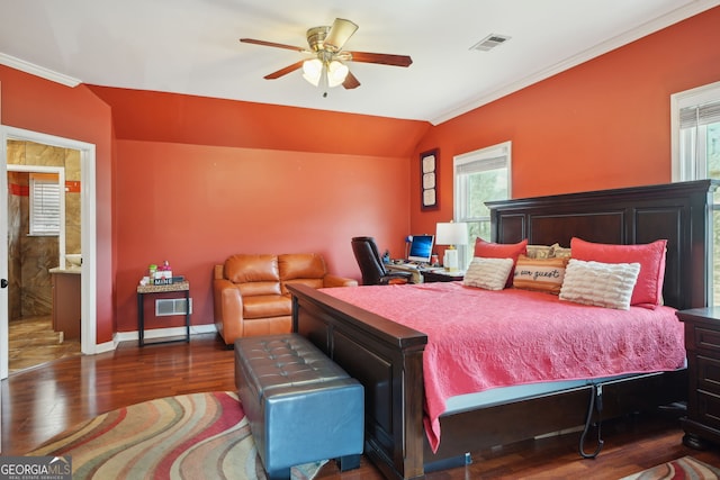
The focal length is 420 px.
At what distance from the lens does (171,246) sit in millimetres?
5043

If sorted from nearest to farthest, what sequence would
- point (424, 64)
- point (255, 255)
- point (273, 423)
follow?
point (273, 423) < point (424, 64) < point (255, 255)

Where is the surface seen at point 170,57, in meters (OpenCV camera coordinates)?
(-1.55, -1.49, 3.46)

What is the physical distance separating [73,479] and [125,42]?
113 inches

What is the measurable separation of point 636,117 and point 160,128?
4.60 metres

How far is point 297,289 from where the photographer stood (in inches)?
132

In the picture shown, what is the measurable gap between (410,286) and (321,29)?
209cm

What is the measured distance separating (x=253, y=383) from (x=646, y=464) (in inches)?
82.5

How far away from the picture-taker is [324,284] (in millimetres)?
5355

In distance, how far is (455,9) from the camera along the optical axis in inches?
108

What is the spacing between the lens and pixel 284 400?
196cm

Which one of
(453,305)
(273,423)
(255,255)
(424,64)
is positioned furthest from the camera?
(255,255)

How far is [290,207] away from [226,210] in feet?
2.67

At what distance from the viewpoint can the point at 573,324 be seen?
227cm

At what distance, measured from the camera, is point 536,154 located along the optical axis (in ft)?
13.1

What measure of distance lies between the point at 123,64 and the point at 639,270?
4.21 m

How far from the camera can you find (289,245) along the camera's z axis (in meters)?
5.60

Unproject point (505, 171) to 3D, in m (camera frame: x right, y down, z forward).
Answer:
(1.52, -0.72, 4.43)

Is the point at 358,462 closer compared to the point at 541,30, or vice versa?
the point at 358,462

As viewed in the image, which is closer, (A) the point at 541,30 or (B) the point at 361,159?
(A) the point at 541,30

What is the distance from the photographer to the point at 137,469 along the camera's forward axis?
216cm

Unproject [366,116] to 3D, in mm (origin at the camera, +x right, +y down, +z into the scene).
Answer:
(77, -1540, 5273)

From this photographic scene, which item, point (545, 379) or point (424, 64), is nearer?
point (545, 379)
